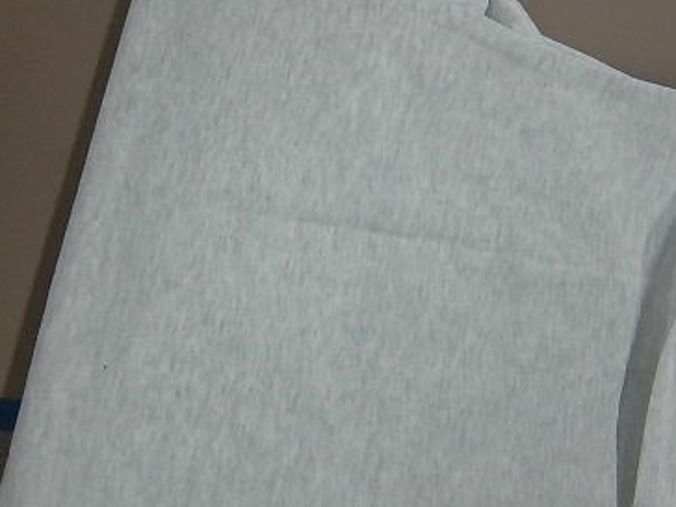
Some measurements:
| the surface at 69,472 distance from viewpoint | 29 cm |
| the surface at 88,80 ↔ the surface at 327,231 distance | 11 cm |
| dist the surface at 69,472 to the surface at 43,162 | 11 cm |
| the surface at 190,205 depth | 33 cm |
